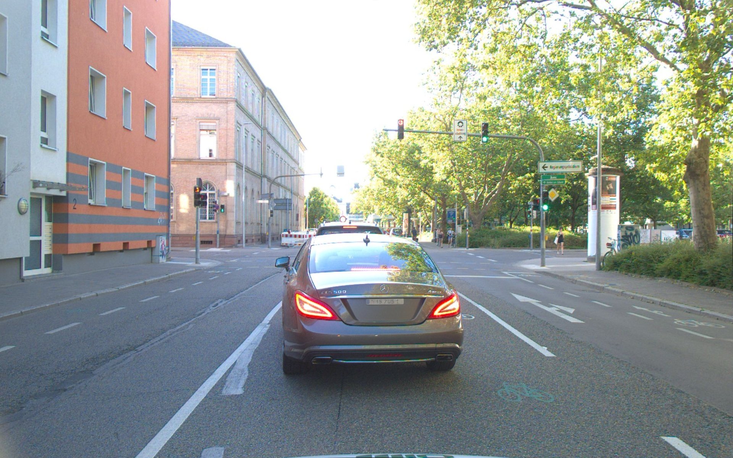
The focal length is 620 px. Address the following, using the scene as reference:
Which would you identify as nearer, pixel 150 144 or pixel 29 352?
pixel 29 352

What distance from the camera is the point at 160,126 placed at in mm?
25973

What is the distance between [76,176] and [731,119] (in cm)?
2060

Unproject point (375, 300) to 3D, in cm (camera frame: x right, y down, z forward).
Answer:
(3, 66, 566)

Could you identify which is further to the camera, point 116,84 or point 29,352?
point 116,84

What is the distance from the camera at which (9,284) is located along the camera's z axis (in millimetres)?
15174

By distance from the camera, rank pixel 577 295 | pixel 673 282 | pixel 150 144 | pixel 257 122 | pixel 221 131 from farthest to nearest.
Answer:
pixel 257 122 → pixel 221 131 → pixel 150 144 → pixel 673 282 → pixel 577 295

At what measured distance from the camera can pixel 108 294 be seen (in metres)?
14.8

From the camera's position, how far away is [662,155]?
17.9 m

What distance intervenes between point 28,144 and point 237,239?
29.5 metres

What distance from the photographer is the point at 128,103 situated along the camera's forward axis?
2269cm

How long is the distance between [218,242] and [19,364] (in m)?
37.2

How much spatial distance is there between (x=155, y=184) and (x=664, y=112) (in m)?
19.0

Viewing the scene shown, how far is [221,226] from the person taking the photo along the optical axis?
44.1 meters

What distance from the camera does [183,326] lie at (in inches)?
395

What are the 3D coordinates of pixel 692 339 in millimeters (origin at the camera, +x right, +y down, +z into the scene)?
(4738, 1608, 9125)

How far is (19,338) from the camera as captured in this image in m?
8.90

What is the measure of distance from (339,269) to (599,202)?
24651 mm

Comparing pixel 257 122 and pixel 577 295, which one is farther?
pixel 257 122

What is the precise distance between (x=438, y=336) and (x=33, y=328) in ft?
23.5

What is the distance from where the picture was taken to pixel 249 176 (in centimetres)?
4984

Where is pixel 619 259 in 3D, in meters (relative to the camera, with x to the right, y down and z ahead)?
(8.67, 1.15, 21.60)

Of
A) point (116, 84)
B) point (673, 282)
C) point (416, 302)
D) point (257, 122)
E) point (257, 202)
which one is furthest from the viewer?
point (257, 122)
